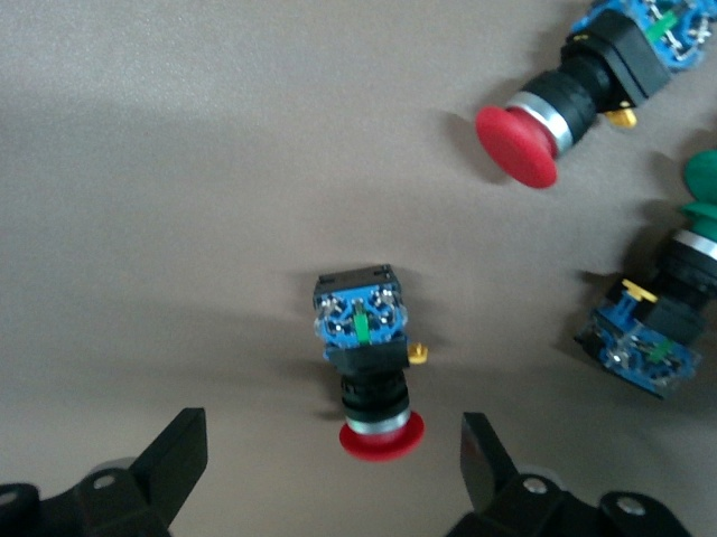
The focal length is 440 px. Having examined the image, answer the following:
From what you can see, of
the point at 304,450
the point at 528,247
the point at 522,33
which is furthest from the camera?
the point at 304,450

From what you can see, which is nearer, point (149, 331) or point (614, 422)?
point (149, 331)

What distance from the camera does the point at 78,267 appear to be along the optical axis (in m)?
0.190

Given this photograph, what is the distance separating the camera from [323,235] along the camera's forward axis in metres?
0.190

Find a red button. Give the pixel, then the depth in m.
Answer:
[369,360], 0.175 m

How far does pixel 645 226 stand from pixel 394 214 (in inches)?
4.44

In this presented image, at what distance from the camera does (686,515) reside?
0.240 meters

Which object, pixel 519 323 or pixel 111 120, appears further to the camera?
pixel 519 323

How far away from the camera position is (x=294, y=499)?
0.230 m

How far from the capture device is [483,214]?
7.44 inches

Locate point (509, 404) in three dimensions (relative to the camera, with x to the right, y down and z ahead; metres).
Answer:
(0.074, 0.066, 0.217)

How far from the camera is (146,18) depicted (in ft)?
0.536

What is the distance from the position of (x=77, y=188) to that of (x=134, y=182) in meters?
0.024

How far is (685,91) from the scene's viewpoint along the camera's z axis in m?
0.177

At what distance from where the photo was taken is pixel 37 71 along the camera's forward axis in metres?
0.168

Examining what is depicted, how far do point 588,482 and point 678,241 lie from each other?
0.452ft

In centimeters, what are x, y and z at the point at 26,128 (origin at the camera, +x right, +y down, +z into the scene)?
(-13.5, -5.9, 17.3)

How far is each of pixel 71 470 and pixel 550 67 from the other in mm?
294
